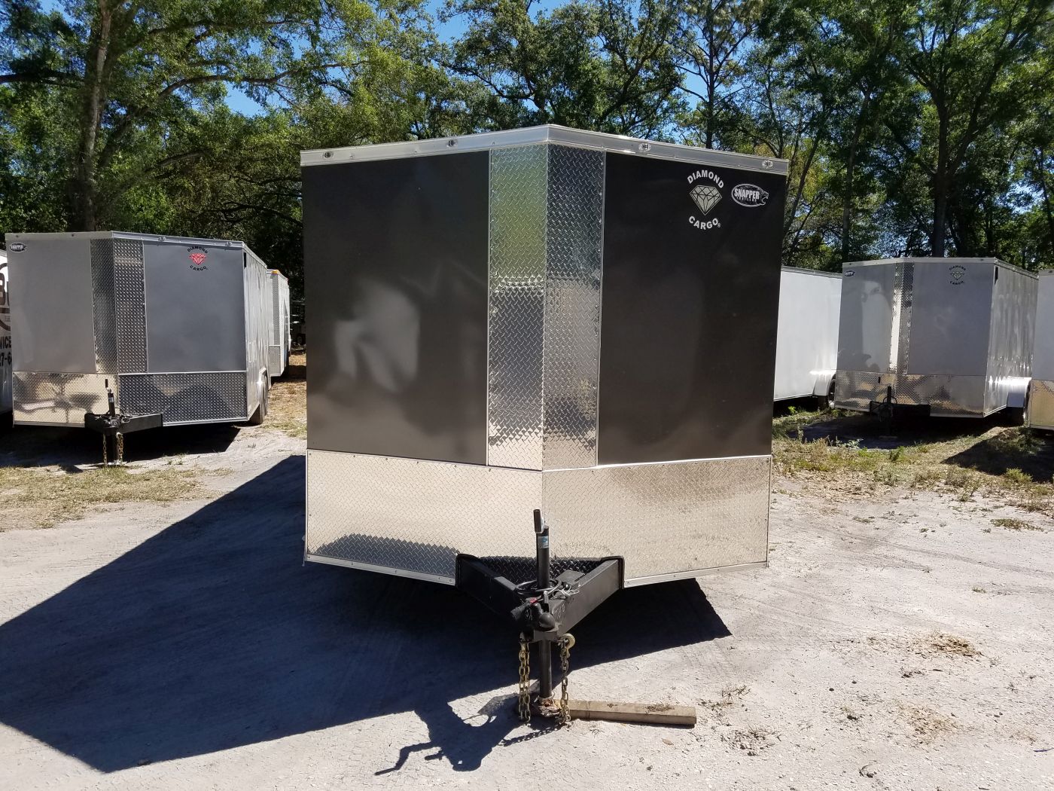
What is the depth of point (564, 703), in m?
3.150
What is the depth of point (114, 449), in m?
8.377
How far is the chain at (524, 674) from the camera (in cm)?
318.0
